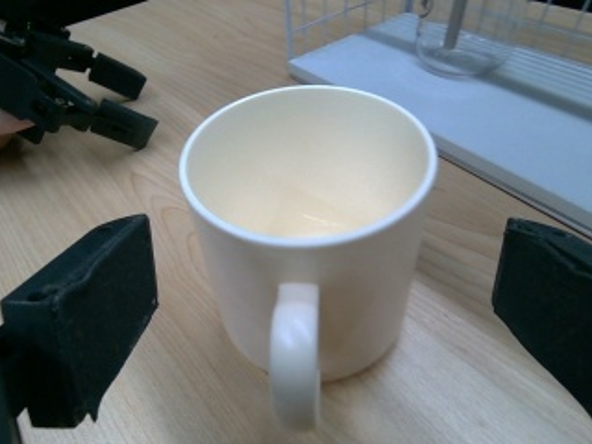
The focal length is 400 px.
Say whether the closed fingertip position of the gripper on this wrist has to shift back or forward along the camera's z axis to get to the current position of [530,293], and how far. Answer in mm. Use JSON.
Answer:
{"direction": "back", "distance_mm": 30}

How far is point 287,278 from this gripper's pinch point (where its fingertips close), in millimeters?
14

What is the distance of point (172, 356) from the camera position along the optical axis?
0.590 feet

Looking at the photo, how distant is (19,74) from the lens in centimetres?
22.6

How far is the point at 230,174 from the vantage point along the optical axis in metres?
0.16

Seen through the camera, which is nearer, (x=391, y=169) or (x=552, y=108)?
(x=391, y=169)

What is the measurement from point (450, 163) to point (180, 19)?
0.37m

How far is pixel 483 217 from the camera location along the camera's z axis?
8.93 inches

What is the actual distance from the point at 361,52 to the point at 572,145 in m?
0.18

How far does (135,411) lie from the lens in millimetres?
164

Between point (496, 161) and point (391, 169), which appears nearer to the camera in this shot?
point (391, 169)

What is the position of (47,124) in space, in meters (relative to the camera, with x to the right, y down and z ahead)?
(-0.146, -0.057, 0.233)

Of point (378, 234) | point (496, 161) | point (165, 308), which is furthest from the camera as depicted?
point (496, 161)

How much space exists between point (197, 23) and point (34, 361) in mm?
471

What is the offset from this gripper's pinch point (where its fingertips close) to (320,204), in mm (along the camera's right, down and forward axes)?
(4, -15, 78)

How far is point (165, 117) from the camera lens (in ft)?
1.05

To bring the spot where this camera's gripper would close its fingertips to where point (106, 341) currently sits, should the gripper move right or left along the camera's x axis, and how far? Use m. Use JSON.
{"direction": "left", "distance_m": 0.042}

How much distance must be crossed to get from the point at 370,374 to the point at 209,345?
2.85 inches

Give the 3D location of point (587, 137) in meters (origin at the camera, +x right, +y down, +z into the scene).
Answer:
(0.177, -0.051, 0.244)

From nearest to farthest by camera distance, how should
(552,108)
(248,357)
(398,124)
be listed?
(398,124) < (248,357) < (552,108)

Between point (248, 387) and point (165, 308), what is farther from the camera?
point (165, 308)

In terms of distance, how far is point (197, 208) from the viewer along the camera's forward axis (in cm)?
11.9

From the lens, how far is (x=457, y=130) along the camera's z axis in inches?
10.15

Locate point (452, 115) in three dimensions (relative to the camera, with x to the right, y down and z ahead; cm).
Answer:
(10.4, -7.1, 26.9)

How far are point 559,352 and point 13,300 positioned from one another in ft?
0.31

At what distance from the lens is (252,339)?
0.15 m

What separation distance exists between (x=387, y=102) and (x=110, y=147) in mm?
227
